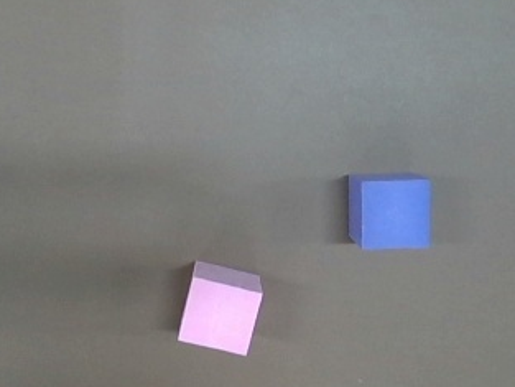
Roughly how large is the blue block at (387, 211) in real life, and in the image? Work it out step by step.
Physical size ≈ 6.9 cm
Endpoints: (349, 211), (430, 211)
Size in pixels = 430 - 349 = 81 px
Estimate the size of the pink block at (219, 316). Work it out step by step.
Physical size ≈ 7.3 cm
Endpoints: (212, 347), (231, 269)
Size in pixels = sqrt((231 - 212)^2 + (347 - 269)^2) = 80 px
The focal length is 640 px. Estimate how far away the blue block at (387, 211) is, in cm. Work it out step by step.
Distance from the camera = focal length * physical size / size in pixels = 640 * 6.9 / 81 = 54.5 cm
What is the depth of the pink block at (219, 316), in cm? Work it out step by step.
Distance from the camera = focal length * physical size / size in pixels = 640 * 7.3 / 80 = 58.4 cm
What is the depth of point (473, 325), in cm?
62.4
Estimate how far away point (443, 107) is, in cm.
59.4
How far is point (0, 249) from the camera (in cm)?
60.7
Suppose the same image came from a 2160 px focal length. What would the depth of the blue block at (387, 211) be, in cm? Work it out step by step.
Distance from the camera = focal length * physical size / size in pixels = 2160 * 6.9 / 81 = 184.0 cm
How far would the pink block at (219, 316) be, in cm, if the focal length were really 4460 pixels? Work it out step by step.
Distance from the camera = focal length * physical size / size in pixels = 4460 * 7.3 / 80 = 407.0 cm
